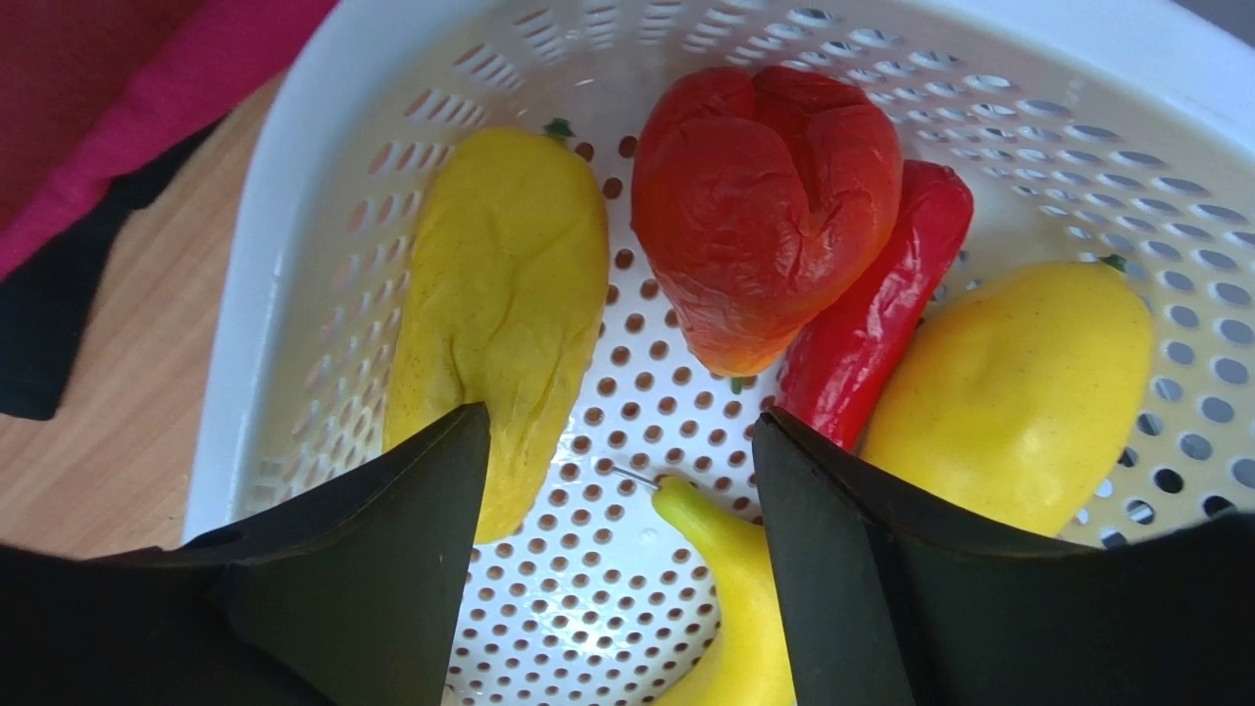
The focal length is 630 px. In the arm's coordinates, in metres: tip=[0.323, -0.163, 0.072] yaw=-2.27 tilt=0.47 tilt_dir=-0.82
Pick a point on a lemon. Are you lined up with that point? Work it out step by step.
Lemon: pixel (1016, 389)
Where the gripper would land: (608, 336)
Gap right in the image: about 0.102 m
Gap up in the image: about 0.002 m
Image right, in the arm's axes = (cos(yaw), sin(yaw)) = (cos(-2.27), sin(-2.27)) = (-0.644, -0.765)
Image up, in the arm's axes = (-sin(yaw), cos(yaw)) = (0.765, -0.644)
Move = gap right * image right + gap up * image up = 0.102 * (-0.644, -0.765) + 0.002 * (0.765, -0.644) = (-0.064, -0.079) m
Goal = tip + move = (0.323, -0.163) + (-0.064, -0.079) = (0.259, -0.242) m
Distance to move = sqrt((-0.064)^2 + (-0.079)^2) = 0.102 m
Lined up (within 0.02 m)? 0.102 >= 0.02, so no
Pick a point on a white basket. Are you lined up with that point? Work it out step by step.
White basket: pixel (295, 222)
Where the gripper would land: (608, 336)
Gap right in the image: about -0.059 m
Gap up in the image: about 0.052 m
Image right, in the arm's axes = (cos(yaw), sin(yaw)) = (cos(-2.27), sin(-2.27)) = (-0.644, -0.765)
Image up, in the arm's axes = (-sin(yaw), cos(yaw)) = (0.765, -0.644)
Move = gap right * image right + gap up * image up = -0.059 * (-0.644, -0.765) + 0.052 * (0.765, -0.644) = (0.078, 0.012) m
Goal = tip + move = (0.323, -0.163) + (0.078, 0.012) = (0.401, -0.151) m
Distance to move = sqrt(0.078^2 + 0.012^2) = 0.079 m
Lined up (within 0.02 m)? 0.079 >= 0.02, so no
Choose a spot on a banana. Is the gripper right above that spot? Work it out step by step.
Banana: pixel (730, 604)
Where the gripper would land: (608, 336)
Gap right in the image: about 0.039 m
Gap up in the image: about -0.090 m
Image right, in the arm's axes = (cos(yaw), sin(yaw)) = (cos(-2.27), sin(-2.27)) = (-0.644, -0.765)
Image up, in the arm's axes = (-sin(yaw), cos(yaw)) = (0.765, -0.644)
Move = gap right * image right + gap up * image up = 0.039 * (-0.644, -0.765) + (-0.090) * (0.765, -0.644) = (-0.094, 0.028) m
Goal = tip + move = (0.323, -0.163) + (-0.094, 0.028) = (0.229, -0.135) m
Distance to move = sqrt((-0.094)^2 + 0.028^2) = 0.098 m
Lined up (within 0.02 m)? 0.098 >= 0.02, so no
